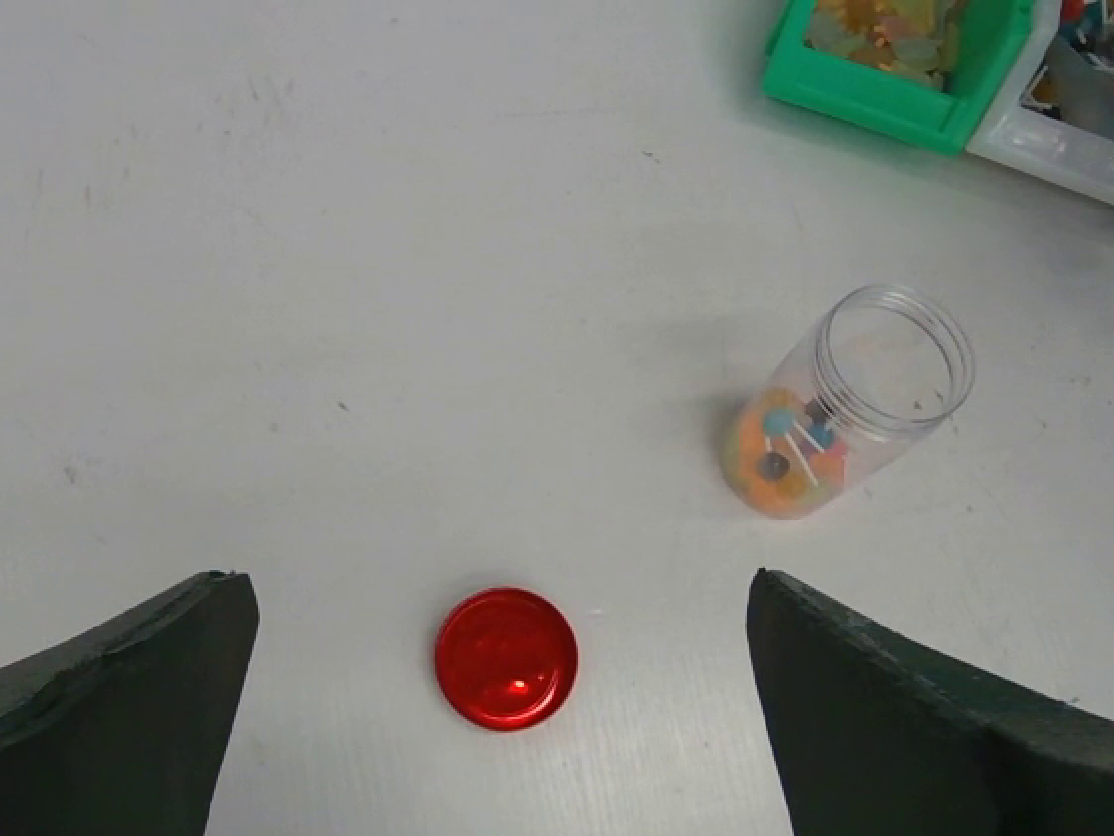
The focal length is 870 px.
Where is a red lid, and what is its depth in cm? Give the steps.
Position in the image: (507, 656)
Opposite edges: (435, 659), (576, 659)
Span in pixels = 576 − 435 = 141 px
Actual span ≈ 6.5 cm
Distance from the camera = focal length × actual span ÷ span in pixels = 870 × 6.5 ÷ 141 = 40.1 cm
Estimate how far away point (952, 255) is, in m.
0.502
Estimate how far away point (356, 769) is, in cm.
38.2
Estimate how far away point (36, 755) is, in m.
0.082
